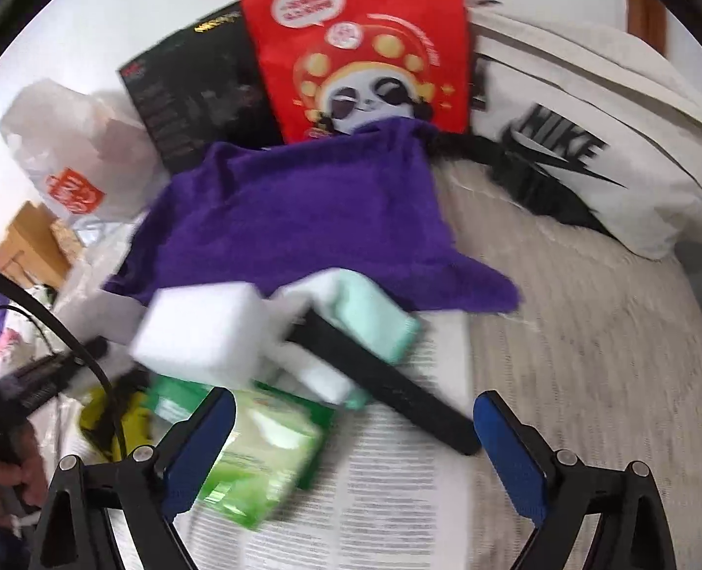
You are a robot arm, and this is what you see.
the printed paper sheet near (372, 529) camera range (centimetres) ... 13
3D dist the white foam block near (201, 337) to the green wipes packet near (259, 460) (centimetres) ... 7
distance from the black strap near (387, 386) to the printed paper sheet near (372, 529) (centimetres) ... 8
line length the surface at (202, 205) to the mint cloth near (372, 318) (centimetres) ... 28
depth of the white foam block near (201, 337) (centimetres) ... 14
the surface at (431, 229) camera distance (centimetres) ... 21
